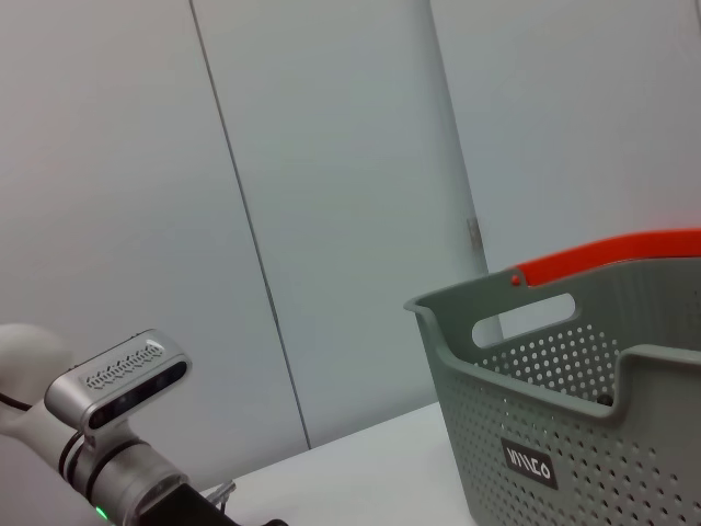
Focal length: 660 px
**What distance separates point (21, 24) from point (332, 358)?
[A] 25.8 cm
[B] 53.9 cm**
B

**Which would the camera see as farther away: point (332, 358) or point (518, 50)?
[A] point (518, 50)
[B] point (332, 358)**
B

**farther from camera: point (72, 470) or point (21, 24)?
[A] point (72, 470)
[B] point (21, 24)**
B

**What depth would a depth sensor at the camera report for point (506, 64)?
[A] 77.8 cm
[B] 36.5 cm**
A

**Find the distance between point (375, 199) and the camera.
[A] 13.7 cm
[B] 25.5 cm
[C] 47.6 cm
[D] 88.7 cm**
D

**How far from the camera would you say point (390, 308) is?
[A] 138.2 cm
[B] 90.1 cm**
B

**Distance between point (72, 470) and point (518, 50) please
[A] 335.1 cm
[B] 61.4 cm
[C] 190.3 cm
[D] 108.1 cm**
B

